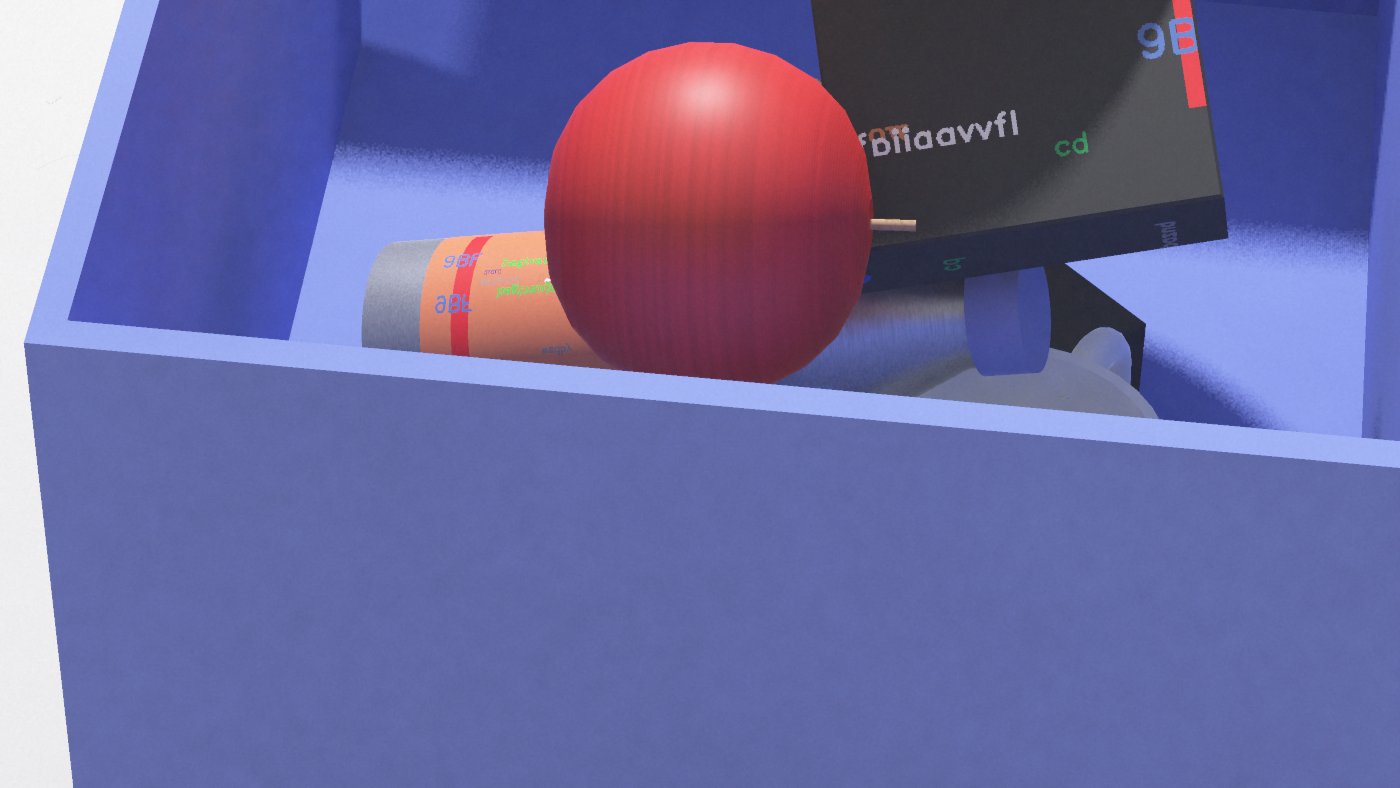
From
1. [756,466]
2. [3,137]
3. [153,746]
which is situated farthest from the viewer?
[3,137]

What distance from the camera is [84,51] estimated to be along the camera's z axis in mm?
1477

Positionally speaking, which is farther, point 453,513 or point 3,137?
point 3,137

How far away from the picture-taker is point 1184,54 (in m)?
1.199

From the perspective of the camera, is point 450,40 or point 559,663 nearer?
point 559,663

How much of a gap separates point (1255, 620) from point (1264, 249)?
0.336 m

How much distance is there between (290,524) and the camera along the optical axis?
1.112 metres

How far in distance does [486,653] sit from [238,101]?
0.665 ft

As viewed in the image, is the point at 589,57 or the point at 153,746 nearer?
the point at 153,746

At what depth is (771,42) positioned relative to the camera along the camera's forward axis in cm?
147.9

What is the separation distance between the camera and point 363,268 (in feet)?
4.632

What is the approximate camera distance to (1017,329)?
3.992 feet

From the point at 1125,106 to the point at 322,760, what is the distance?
0.774ft

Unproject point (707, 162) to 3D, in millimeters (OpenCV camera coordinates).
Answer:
(2, -50, 1135)

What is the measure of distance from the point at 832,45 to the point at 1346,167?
0.910 feet

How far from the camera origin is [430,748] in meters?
1.158

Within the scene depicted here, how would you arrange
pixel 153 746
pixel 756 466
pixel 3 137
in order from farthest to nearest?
pixel 3 137, pixel 153 746, pixel 756 466

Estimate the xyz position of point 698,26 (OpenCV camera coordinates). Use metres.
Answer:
(0.000, -0.104, 1.483)

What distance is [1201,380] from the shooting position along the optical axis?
138.6cm

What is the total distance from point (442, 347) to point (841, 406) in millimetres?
199

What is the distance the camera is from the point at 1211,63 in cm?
147.5

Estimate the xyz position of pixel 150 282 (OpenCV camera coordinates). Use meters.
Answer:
(-0.124, -0.025, 1.179)

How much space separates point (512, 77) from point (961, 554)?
406 millimetres
